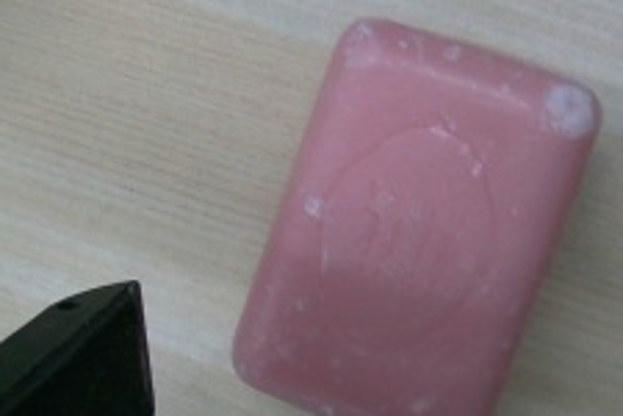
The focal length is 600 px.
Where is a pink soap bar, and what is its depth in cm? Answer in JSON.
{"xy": [449, 134], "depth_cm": 11.0}
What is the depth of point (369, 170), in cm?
11.2
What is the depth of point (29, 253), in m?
0.154
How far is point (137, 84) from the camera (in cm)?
14.9
